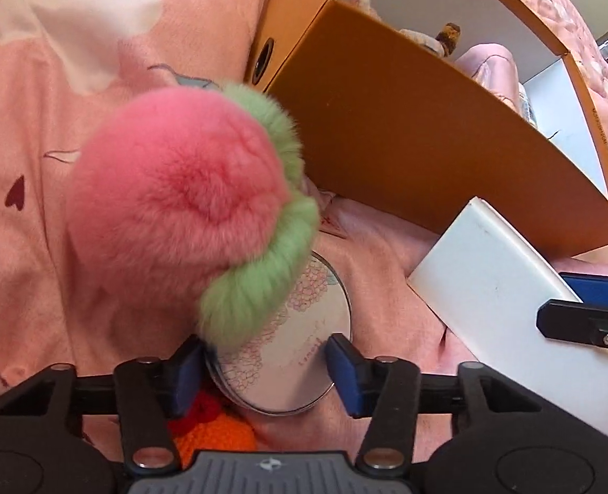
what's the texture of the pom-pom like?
soft and fluffy

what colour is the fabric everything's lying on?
pink

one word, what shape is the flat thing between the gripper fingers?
round

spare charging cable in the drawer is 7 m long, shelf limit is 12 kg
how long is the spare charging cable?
The spare charging cable is 7 m long.

At what distance from the camera does the orange box at (x=400, y=135) appear? Round it.
17cm

